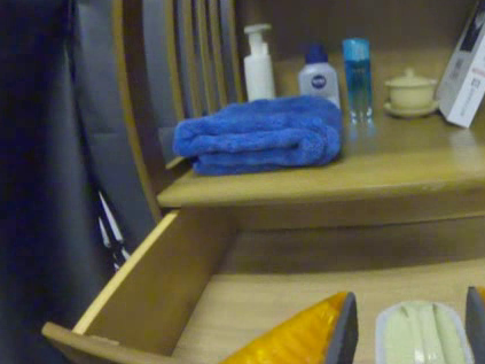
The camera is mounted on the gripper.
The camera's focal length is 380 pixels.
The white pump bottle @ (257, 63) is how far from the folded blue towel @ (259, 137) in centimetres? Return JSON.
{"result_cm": 24.0}
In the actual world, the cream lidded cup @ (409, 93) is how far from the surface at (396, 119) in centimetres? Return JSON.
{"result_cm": 5.5}
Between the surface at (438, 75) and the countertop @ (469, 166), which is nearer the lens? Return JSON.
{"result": "countertop @ (469, 166)"}
